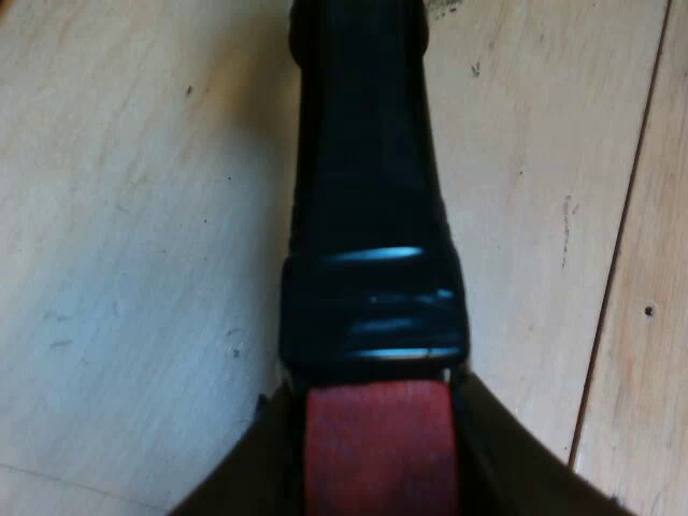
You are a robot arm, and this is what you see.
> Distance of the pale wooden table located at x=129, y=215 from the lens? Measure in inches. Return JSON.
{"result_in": 9.3}
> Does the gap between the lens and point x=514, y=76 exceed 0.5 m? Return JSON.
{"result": false}
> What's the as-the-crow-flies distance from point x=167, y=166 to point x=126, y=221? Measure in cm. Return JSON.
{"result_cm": 2.6}
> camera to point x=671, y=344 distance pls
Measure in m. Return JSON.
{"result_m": 0.240}
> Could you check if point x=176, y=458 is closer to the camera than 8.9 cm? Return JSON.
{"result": false}
